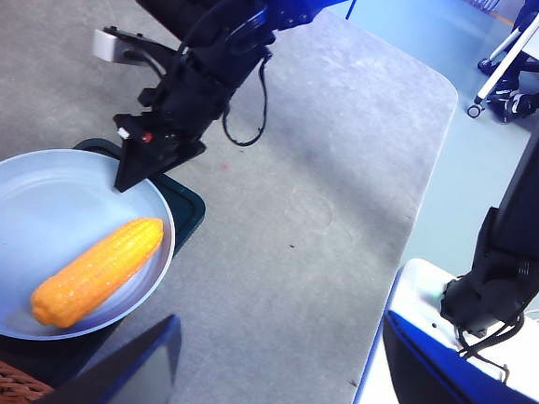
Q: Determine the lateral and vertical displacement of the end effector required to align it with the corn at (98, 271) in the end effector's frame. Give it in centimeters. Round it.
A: left: 17 / down: 10
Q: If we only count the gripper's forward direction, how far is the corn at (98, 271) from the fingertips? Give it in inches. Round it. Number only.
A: 9
